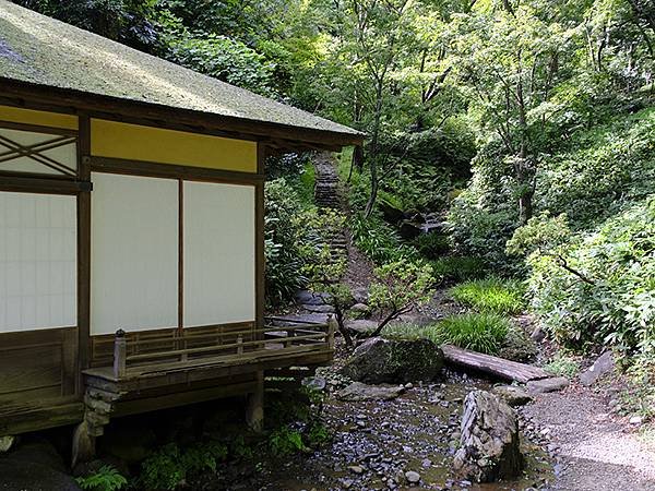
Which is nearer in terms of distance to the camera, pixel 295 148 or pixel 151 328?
pixel 151 328

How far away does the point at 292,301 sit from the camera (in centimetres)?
1509

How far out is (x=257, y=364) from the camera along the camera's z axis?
704cm

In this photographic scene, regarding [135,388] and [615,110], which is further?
[615,110]

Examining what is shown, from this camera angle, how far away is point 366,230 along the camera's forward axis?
2012 cm

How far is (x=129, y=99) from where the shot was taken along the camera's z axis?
5949mm

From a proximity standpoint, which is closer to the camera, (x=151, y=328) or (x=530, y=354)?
(x=151, y=328)

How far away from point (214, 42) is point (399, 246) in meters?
9.25

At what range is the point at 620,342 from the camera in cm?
962

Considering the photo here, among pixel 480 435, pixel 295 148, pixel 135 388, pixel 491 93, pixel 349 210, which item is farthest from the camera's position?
pixel 349 210

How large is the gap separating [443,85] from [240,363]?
1630cm

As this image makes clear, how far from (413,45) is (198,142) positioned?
13341 mm

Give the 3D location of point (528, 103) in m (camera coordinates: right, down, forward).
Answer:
(5.93, -4.20, 16.38)

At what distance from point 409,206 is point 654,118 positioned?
32.0ft

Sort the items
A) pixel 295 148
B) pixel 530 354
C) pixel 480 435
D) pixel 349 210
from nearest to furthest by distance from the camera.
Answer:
pixel 480 435, pixel 295 148, pixel 530 354, pixel 349 210

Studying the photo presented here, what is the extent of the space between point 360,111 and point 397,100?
7.46 feet

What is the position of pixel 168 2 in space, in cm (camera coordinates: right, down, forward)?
(-526, -804, 1841)

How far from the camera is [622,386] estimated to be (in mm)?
8906

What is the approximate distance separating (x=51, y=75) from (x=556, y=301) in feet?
33.3

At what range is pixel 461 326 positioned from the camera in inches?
497

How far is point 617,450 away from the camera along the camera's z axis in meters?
7.13

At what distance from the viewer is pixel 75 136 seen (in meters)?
6.32

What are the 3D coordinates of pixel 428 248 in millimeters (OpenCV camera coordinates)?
(3738, 101, 20578)
